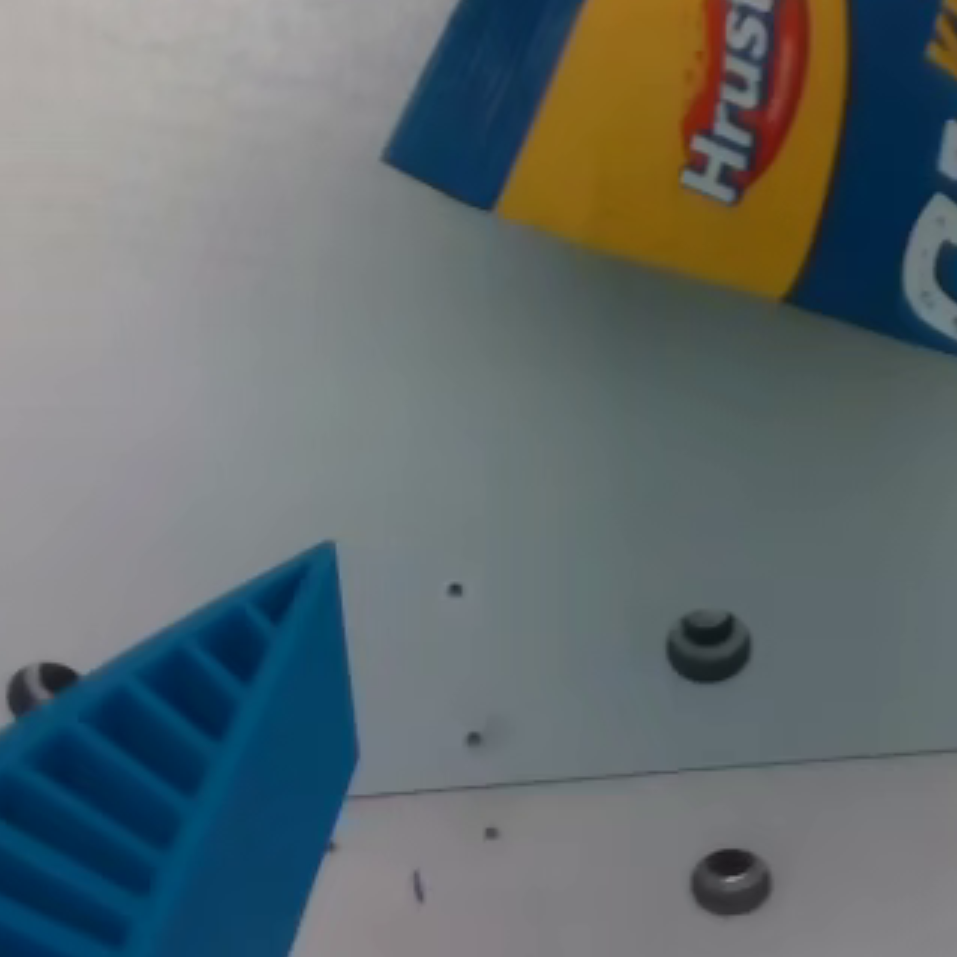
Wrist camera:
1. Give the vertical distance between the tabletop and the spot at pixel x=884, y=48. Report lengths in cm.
3.4
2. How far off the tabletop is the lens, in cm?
34.3
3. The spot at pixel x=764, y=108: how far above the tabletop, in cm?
3.4
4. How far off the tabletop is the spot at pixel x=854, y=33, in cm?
3.4
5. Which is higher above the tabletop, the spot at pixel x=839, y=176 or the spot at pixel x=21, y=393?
spot at pixel x=839, y=176
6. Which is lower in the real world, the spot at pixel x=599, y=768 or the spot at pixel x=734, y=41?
spot at pixel x=599, y=768
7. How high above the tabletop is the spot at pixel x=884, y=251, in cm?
3.4
